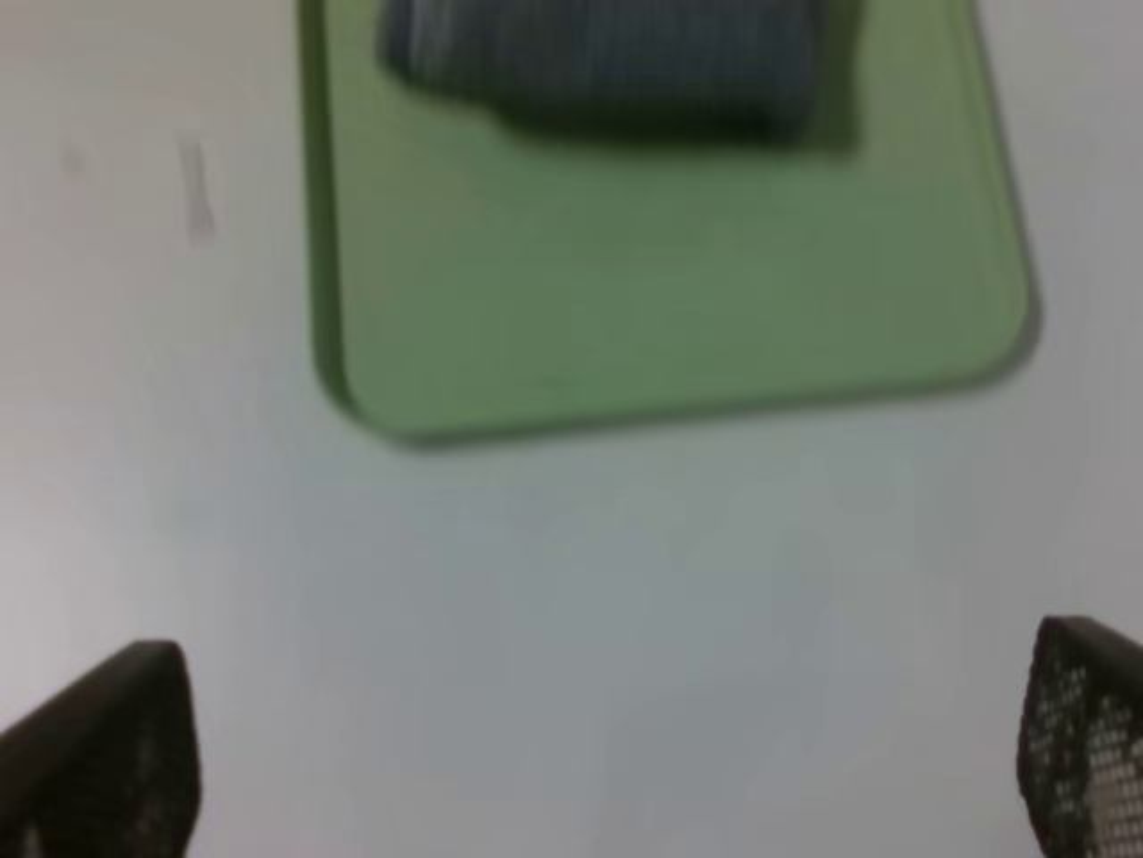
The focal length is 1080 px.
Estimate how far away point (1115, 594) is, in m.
0.379
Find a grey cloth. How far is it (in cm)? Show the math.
Position in the image: (558, 58)
Endpoints: (390, 65), (820, 65)
Apparent size = 820 - 390 = 430 px
Actual size ≈ 16.1 cm
Distance from the camera = focal length × actual size / apparent size = 1080 × 16.1 / 430 = 40.4 cm
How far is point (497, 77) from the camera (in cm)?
39.0
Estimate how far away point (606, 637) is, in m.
0.377
